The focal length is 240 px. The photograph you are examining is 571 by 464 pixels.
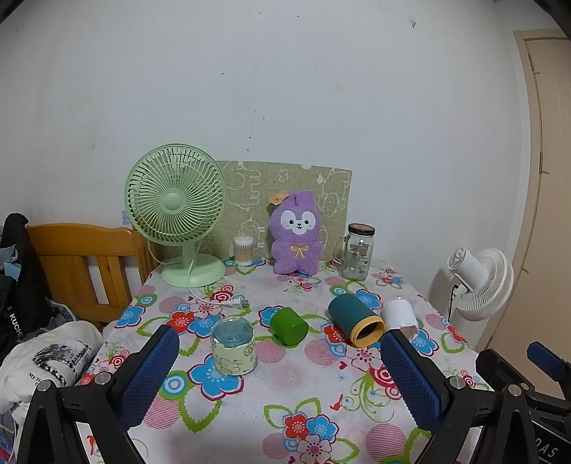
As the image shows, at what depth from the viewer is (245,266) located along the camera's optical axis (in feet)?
2.17

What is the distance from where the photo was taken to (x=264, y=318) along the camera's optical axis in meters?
0.44

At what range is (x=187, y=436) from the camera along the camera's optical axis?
18.9 cm

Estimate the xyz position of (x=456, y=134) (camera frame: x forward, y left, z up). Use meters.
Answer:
(0.688, -0.634, 0.383)

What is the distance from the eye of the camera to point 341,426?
0.727ft

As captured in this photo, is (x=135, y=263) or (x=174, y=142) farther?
(x=135, y=263)

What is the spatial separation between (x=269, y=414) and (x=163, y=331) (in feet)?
0.77

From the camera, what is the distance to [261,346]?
1.192 ft

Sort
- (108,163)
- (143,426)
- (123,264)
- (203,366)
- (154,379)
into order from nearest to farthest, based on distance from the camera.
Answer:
(154,379)
(143,426)
(203,366)
(108,163)
(123,264)

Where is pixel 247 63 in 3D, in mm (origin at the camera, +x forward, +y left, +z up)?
(553, 98, 472)

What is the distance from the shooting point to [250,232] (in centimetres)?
69.2

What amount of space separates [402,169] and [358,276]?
379 mm

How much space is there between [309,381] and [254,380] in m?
0.08

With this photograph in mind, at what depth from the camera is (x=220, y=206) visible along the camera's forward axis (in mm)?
489

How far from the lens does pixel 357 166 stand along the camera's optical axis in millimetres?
682

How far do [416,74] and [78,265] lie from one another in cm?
130.6

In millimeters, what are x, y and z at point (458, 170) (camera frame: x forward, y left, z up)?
(728, -652, 249)

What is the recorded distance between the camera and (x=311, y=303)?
0.50 meters

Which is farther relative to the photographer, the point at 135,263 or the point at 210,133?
the point at 135,263

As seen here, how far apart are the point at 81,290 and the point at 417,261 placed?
4.024ft

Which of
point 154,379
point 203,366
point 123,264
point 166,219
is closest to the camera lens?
point 154,379

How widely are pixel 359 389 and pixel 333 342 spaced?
0.11 metres
